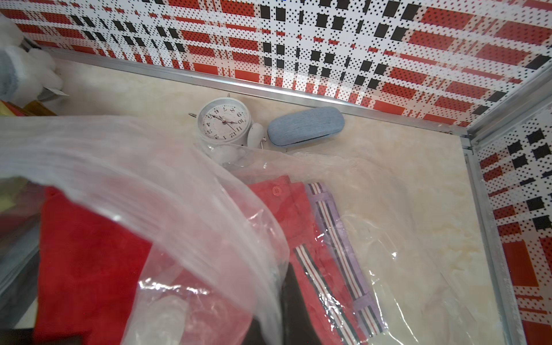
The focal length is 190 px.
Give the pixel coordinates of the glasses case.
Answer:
(304,125)

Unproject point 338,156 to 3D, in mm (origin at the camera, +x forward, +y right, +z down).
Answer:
(410, 133, -27)

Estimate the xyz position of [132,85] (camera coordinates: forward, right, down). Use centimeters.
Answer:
(49.4, -36.9, -20.4)

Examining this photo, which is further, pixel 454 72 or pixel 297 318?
pixel 454 72

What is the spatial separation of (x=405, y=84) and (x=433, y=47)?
0.077 metres

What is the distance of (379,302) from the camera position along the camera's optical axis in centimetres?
28.9

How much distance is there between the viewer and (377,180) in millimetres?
387

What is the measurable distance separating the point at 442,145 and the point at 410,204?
0.607ft

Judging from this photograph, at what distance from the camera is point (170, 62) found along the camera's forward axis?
1.685 ft

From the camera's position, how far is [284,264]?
0.096 meters

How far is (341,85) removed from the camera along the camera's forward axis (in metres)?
0.465

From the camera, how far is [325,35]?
38.2cm

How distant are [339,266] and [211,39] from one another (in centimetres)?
49.9

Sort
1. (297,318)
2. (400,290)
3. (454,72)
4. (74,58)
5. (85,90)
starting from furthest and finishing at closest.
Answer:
(74,58) → (85,90) → (454,72) → (400,290) → (297,318)

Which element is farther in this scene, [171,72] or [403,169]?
[171,72]

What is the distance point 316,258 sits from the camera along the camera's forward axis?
0.281m

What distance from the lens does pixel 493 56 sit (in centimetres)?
33.7

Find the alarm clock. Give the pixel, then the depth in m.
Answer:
[223, 122], 0.383 m

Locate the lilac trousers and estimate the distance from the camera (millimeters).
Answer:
[343, 239], 306 millimeters

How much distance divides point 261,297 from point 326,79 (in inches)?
18.83
